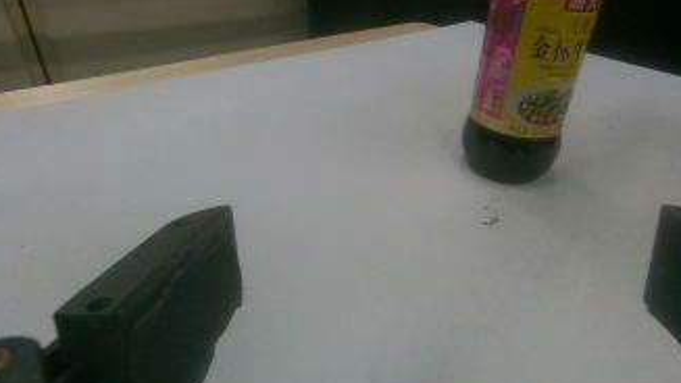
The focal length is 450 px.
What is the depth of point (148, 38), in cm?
140.7
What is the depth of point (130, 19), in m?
1.343
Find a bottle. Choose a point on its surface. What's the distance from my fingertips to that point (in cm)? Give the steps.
Where the fingertips would meet: at (434, 225), depth ≈ 11.4 cm
Bottle: at (530, 71), depth ≈ 26.2 cm
Ahead = object depth − fingertip depth = 26.2 − 11.4 = 14.8 cm
Right of the fingertips ≈ 6.8 cm
Down from the fingertips ≈ -8.0 cm
Distance = √(ahead² + right² + down²) = √(14.8² + 6.8² + (-8.0)²) = 18.1 cm
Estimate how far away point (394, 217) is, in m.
0.257
